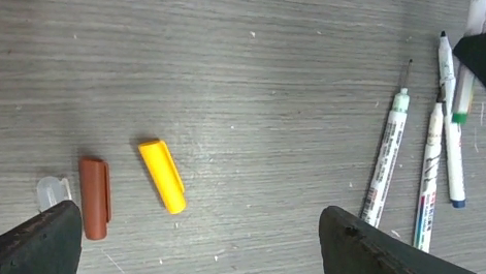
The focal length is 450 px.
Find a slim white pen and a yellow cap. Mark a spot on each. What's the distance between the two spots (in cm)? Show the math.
Slim white pen: at (445, 50), depth ≈ 29.8 cm
Yellow cap: at (153, 149), depth ≈ 22.6 cm
Gap across the image ≈ 20.0 cm
Depth gap = 29.8 − 22.6 = 7.2 cm
Total distance = √(gap across the image² + depth gap²) = √(20.0² + 7.2²) = 21.3 cm
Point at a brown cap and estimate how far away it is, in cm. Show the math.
Location: (92, 166)
Opposite edges: (93, 159), (97, 239)
Size in pixels = √((97 − 93)² + (239 − 159)²) = 80 px
Actual size ≈ 4.2 cm
Distance from the camera = focal length × actual size ÷ size in pixels = 450 × 4.2 ÷ 80 = 23.6 cm
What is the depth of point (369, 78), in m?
0.285
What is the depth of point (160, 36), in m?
0.227
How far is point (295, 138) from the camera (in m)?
0.272
